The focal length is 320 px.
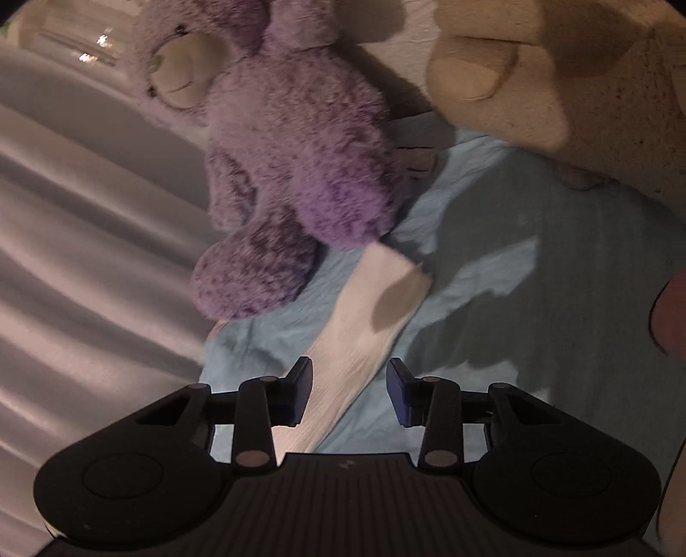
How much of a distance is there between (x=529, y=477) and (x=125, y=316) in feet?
1.805

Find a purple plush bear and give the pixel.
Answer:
[291,142]

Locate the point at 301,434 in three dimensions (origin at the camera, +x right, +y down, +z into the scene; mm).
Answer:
(-28, 85, 180)

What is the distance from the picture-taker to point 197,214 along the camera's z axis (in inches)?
19.00

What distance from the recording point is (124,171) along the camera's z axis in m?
0.389

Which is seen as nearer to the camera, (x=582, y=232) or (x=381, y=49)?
(x=582, y=232)

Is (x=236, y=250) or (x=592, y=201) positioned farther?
(x=236, y=250)

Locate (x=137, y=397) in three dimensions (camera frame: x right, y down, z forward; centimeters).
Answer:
(-37.0, 18.2, 45.5)

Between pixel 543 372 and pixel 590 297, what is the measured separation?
0.036m

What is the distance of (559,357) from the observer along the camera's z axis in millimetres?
106

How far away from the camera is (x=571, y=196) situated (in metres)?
0.118

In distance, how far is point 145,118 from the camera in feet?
1.288

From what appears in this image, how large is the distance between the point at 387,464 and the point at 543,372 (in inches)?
3.42

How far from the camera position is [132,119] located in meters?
0.379

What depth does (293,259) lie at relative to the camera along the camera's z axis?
0.815 ft

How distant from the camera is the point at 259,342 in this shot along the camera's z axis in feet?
0.943

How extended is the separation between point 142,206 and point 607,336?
55.8 cm

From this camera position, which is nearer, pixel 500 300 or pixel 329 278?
pixel 500 300
